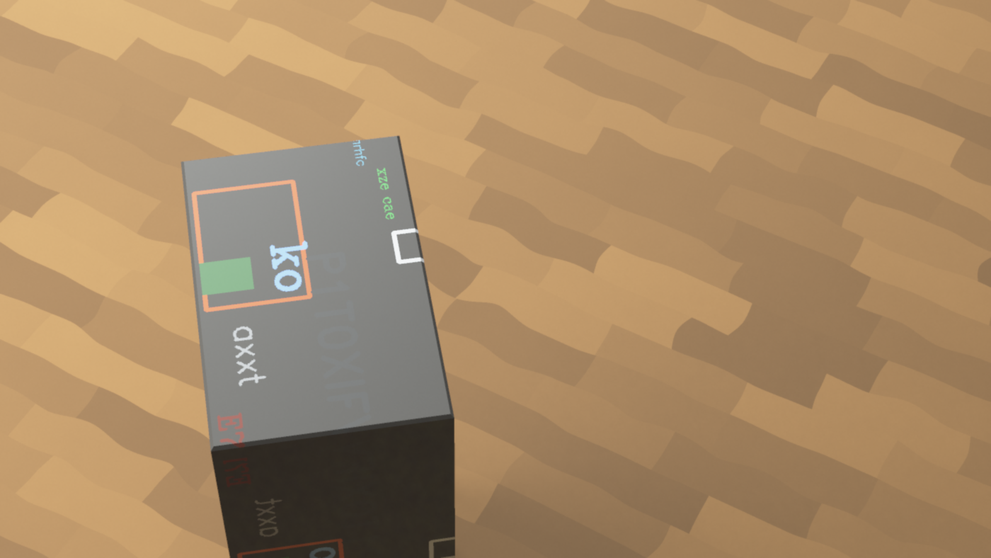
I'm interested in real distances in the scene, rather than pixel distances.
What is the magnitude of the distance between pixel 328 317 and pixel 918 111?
34.9 cm

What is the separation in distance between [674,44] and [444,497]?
0.331 meters

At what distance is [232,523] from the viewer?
0.489m

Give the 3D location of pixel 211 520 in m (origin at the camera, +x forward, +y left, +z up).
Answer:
(0.647, 0.092, -0.078)

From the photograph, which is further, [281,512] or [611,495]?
[611,495]

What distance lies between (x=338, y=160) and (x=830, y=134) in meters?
0.290

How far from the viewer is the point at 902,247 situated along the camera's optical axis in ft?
2.364

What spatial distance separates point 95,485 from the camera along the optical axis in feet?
2.146

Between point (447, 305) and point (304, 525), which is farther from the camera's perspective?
point (447, 305)

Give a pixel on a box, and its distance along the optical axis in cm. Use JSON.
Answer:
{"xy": [321, 355], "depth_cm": 48.0}

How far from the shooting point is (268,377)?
0.476 meters

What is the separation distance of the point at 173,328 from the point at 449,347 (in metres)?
0.096

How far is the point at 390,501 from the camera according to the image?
0.494m

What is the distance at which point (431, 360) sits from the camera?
0.479 meters

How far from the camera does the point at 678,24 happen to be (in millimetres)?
789

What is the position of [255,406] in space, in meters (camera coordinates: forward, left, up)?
(0.470, 0.056, -0.030)

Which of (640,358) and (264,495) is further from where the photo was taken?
(640,358)

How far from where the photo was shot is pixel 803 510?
25.67 inches
